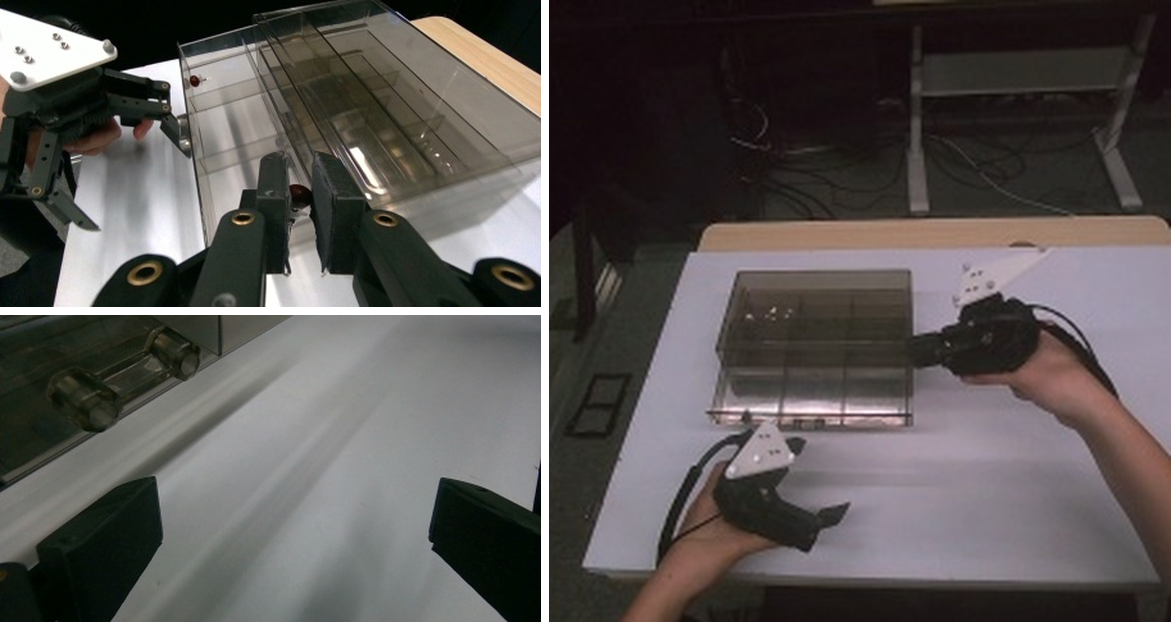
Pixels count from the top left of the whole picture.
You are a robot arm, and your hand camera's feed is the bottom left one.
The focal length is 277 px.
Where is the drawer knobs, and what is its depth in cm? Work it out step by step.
Position in the image: (86, 398)
Edge pixels: (61, 411), (193, 345)
Apparent span = √((193 − 61)² + (411 − 345)²) = 148 px
Real span ≈ 3.3 cm
Distance = focal length × real span ÷ apparent span = 277 × 3.3 ÷ 148 = 6.2 cm
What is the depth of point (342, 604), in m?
0.115
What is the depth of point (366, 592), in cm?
11.9
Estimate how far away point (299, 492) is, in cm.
14.7
